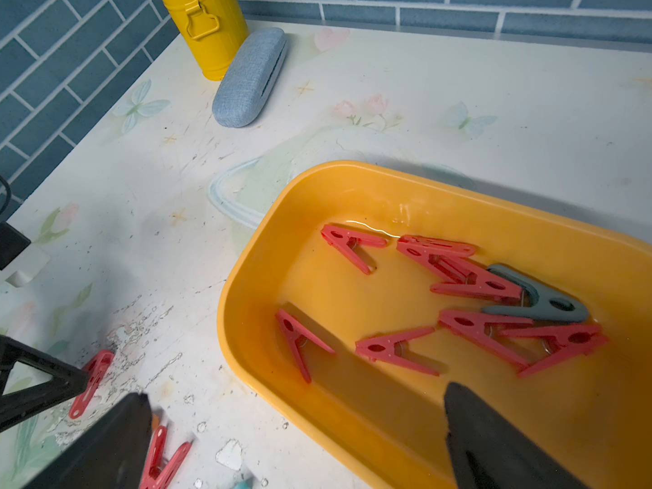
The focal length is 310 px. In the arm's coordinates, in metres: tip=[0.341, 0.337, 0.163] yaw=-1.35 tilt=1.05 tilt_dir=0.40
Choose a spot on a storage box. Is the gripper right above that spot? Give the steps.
Storage box: at (391, 200)
Going straight down, the gripper lands at: (351, 419)
Offset right in the image ≈ 0.051 m
Offset up in the image ≈ 0.139 m
Image right, in the arm's axes = (cos(yaw), sin(yaw)) = (cos(-1.35), sin(-1.35)) = (0.219, -0.976)
Image up, in the arm's axes = (-sin(yaw), cos(yaw)) = (0.976, 0.219)
Move = offset right * image right + offset up * image up = 0.051 * (0.219, -0.976) + 0.139 * (0.976, 0.219) = (0.147, -0.019) m
Target = tip + move = (0.341, 0.337) + (0.147, -0.019) = (0.488, 0.318) m
Distance to move = sqrt(0.147^2 + (-0.019)^2) = 0.148 m
Lined up (within 0.02 m)? 0.148 >= 0.02, so no
